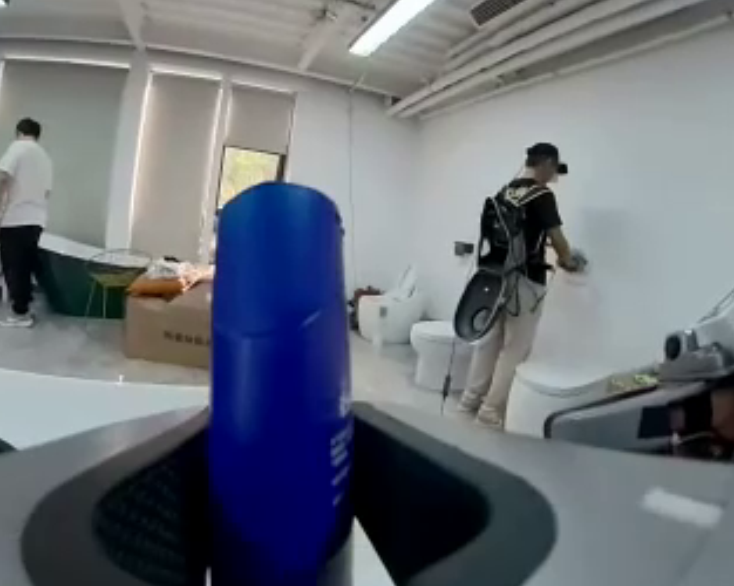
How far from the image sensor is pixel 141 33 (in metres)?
2.443

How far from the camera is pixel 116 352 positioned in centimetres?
214.9

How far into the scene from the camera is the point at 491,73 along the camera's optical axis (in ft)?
9.107

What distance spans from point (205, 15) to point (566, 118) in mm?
3361

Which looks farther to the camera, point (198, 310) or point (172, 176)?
point (172, 176)

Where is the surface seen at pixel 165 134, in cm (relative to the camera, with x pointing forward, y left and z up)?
(314.8, 215.9, 170.2)

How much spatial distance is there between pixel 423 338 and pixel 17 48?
506.3cm

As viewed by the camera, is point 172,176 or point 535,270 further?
point 172,176

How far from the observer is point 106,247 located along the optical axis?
9.958 ft

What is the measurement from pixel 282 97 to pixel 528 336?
3.562 metres

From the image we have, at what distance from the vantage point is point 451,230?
12.381 ft

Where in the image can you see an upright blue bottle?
(282,413)

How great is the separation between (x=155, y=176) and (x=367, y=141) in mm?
2552

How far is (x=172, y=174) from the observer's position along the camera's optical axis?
3281mm

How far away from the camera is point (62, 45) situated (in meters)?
2.285

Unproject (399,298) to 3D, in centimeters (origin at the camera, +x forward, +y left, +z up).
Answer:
(374.2, -34.4, -6.4)

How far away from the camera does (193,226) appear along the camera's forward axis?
11.528 feet

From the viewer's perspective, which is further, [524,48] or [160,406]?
[524,48]
